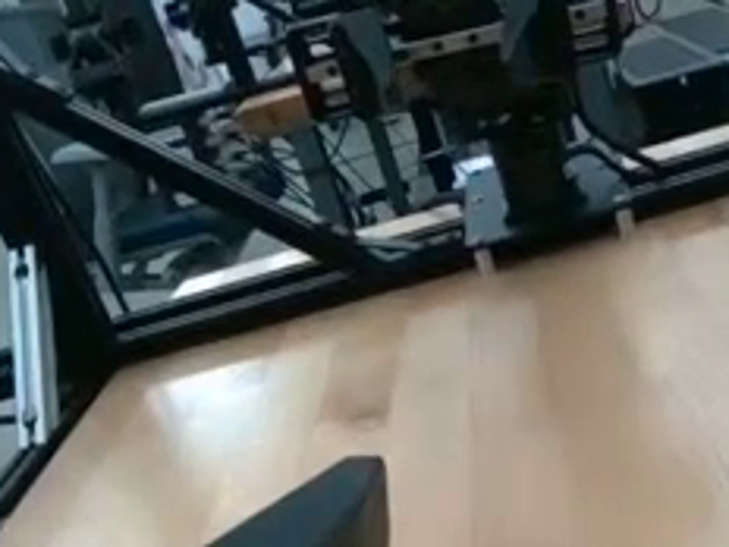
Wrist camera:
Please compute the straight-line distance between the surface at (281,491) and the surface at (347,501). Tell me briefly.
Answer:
Somewhere around 46.5cm.
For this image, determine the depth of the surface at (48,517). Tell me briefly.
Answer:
The camera is 61.6cm from the surface at (48,517).
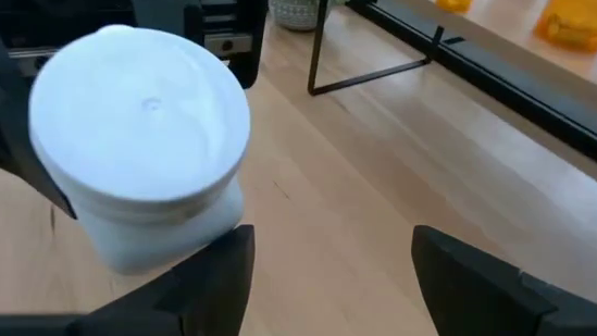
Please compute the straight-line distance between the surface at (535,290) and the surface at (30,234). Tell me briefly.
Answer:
Somewhere around 30.4cm.
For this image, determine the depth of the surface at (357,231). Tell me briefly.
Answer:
The camera is 28.0cm from the surface at (357,231).
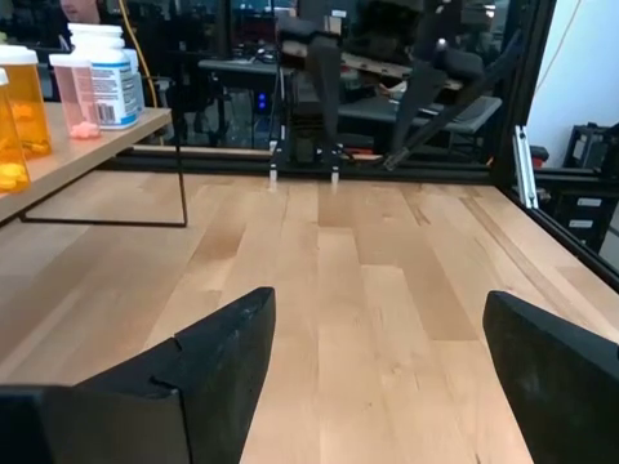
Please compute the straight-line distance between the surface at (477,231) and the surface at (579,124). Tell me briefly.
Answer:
Somewhere around 226.1cm.
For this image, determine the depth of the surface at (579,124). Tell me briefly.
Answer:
The camera is 226.4cm from the surface at (579,124).
